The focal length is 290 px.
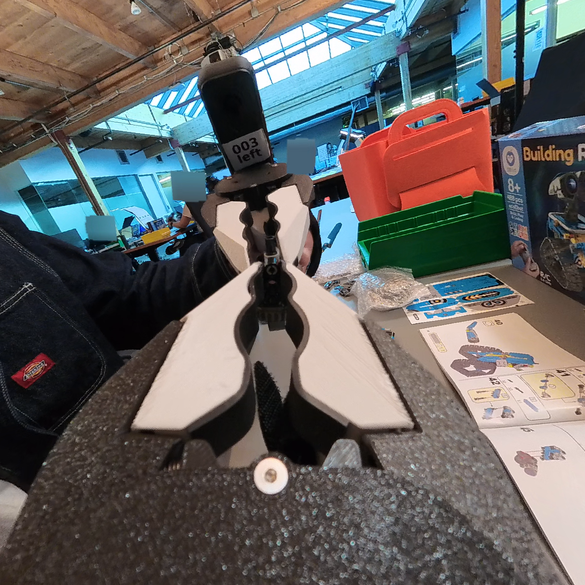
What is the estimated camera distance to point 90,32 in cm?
329.9

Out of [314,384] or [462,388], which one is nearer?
[314,384]

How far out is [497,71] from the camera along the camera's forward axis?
4.324 m

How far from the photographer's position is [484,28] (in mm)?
4151

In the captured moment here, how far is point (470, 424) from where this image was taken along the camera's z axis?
6.7 centimetres

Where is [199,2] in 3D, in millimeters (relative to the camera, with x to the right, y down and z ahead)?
(-1210, -3733, 3614)

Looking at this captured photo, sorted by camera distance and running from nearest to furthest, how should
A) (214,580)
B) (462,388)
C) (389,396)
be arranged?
(214,580) < (389,396) < (462,388)

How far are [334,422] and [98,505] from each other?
4.7cm

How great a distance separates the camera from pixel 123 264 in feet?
1.535

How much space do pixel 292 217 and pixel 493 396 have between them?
0.920 ft

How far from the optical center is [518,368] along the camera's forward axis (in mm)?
331

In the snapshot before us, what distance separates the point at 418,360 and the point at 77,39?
5.647m

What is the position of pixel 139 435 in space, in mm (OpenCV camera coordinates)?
(-34, 31, 60)

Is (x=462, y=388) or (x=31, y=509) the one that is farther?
(x=462, y=388)

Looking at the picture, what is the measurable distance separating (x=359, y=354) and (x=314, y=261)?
0.240 metres

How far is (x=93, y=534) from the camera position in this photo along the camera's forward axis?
0.042m

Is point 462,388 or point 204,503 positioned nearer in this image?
point 204,503

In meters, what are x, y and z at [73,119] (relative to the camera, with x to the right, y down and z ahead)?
(-3.817, -3.010, 4.729)

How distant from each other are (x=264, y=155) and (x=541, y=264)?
46.2cm

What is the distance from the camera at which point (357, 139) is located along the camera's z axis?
143.51 inches

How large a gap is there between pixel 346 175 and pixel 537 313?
0.768 meters

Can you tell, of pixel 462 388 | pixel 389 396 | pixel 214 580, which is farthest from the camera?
pixel 462 388

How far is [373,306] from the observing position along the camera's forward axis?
0.504 metres
